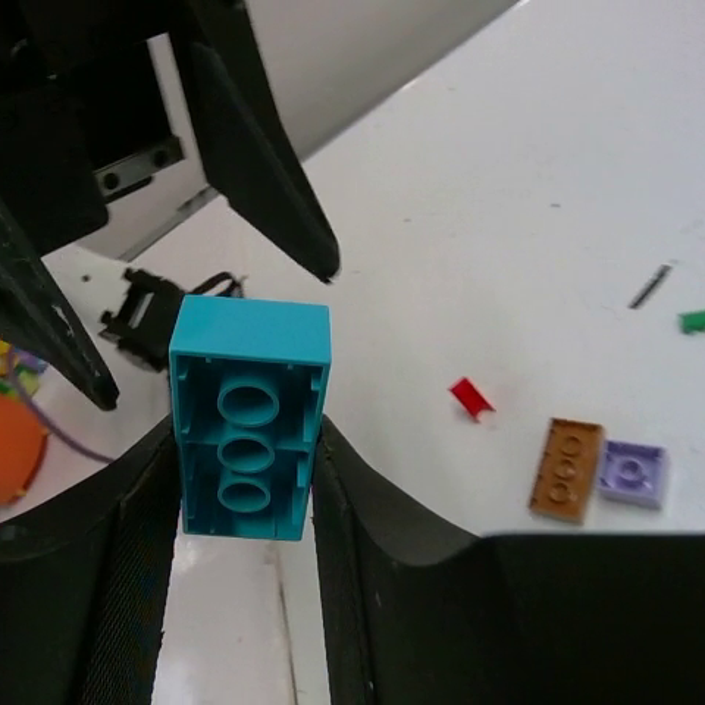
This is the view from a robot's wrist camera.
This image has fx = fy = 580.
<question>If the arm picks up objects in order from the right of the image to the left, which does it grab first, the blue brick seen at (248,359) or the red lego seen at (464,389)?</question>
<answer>The red lego</answer>
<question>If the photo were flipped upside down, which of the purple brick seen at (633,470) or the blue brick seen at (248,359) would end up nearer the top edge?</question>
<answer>The purple brick</answer>
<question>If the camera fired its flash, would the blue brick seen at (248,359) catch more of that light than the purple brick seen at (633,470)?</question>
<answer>Yes</answer>
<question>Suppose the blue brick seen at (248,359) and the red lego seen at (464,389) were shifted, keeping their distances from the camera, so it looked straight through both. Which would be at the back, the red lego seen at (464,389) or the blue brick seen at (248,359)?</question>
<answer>The red lego</answer>
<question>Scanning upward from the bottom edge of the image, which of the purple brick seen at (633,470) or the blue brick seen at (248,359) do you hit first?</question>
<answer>The purple brick</answer>
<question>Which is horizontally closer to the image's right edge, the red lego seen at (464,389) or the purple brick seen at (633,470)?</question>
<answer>The purple brick</answer>
